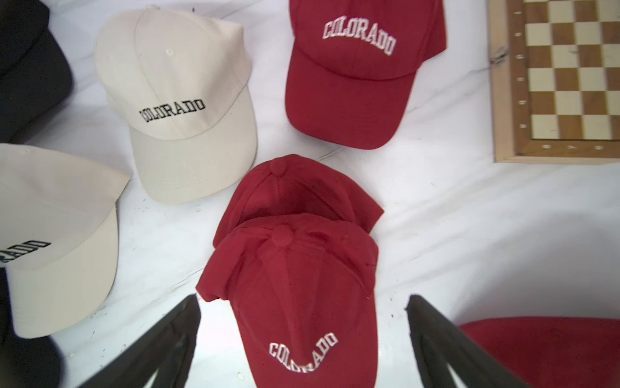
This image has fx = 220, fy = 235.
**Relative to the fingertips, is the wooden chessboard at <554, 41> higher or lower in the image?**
Higher.

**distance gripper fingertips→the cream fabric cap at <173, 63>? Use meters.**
0.245 m.

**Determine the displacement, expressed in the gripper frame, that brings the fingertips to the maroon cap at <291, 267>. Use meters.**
0.009 m left, 0.036 m down, 0.058 m forward.

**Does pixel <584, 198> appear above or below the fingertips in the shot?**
Above.

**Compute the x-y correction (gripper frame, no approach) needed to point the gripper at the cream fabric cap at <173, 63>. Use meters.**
0.133 m left, 0.093 m up.

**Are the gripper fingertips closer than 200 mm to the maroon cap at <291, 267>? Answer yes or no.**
Yes.

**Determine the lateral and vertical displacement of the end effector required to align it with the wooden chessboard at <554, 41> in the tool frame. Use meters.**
0.288 m right, 0.115 m up.

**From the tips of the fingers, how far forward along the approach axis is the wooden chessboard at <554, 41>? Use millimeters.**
232 mm.

